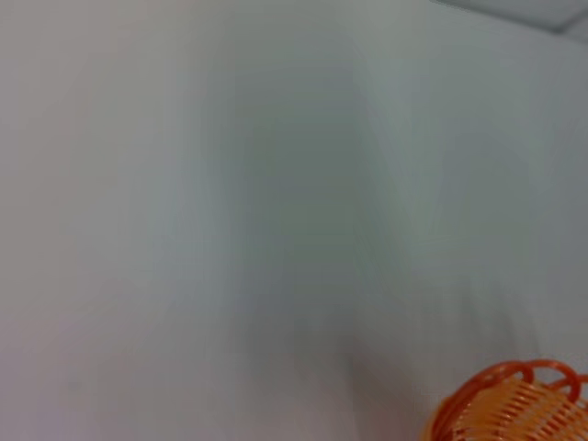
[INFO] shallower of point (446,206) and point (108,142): point (108,142)
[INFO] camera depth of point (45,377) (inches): 8
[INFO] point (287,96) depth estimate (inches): 12
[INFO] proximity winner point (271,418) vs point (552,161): point (271,418)
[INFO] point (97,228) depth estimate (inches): 9
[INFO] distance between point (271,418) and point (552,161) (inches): 12
